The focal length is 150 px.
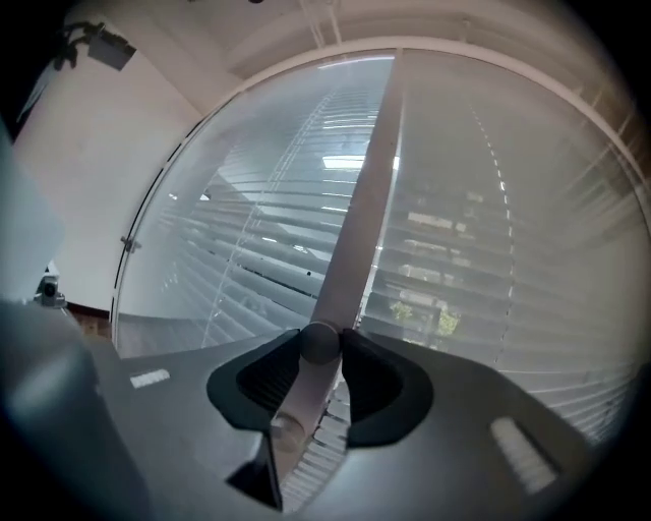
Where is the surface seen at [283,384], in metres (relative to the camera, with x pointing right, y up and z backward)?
(-0.023, -0.077, -0.075)

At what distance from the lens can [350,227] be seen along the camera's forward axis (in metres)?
0.14

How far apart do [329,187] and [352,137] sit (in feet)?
0.36

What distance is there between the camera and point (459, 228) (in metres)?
0.13

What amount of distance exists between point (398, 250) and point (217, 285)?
24.2 cm

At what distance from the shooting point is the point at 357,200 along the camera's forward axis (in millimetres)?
139

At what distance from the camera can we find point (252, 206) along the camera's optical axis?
0.23 m

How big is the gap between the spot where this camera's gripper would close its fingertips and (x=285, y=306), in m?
0.06

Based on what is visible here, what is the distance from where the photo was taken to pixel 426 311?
0.12 meters

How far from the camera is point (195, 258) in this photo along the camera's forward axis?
0.24 metres

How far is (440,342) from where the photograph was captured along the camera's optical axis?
107 mm

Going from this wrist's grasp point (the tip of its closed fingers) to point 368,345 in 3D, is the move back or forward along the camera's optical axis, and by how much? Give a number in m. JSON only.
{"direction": "back", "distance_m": 0.034}

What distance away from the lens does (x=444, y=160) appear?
0.496 feet

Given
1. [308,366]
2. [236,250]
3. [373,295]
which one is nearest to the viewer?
[308,366]

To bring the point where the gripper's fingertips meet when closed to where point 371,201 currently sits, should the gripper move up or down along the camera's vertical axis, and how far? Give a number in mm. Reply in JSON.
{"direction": "up", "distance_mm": 103}

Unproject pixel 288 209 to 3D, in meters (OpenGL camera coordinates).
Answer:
(-0.045, 0.062, -0.197)

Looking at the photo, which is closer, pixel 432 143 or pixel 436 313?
pixel 436 313

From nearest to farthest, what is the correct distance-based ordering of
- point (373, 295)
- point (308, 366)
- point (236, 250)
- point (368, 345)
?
point (368, 345)
point (308, 366)
point (373, 295)
point (236, 250)

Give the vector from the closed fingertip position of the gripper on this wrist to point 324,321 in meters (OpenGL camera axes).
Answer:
(0.009, 0.002, -0.007)

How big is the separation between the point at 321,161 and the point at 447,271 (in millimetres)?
216

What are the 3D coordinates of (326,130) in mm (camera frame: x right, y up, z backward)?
(7, 227, -235)

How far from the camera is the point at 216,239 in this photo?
236 millimetres

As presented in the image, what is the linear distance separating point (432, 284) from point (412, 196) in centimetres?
9.7

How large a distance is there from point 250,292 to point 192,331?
150 millimetres

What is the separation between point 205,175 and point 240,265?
364mm

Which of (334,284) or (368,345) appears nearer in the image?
(368,345)
